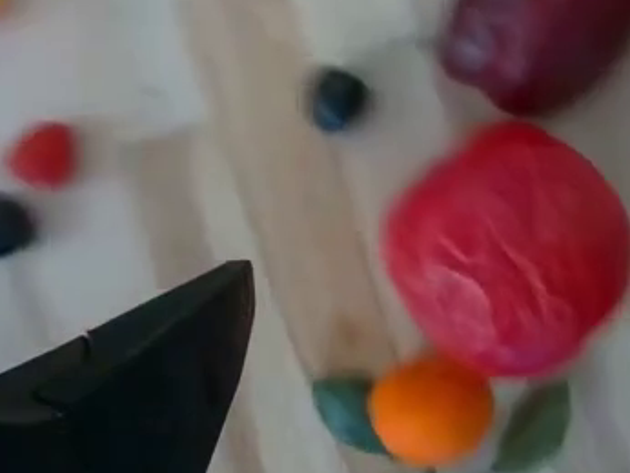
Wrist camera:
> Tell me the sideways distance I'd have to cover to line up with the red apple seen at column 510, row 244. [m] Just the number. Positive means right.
+0.019
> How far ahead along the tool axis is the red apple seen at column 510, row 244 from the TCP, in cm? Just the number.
5.1
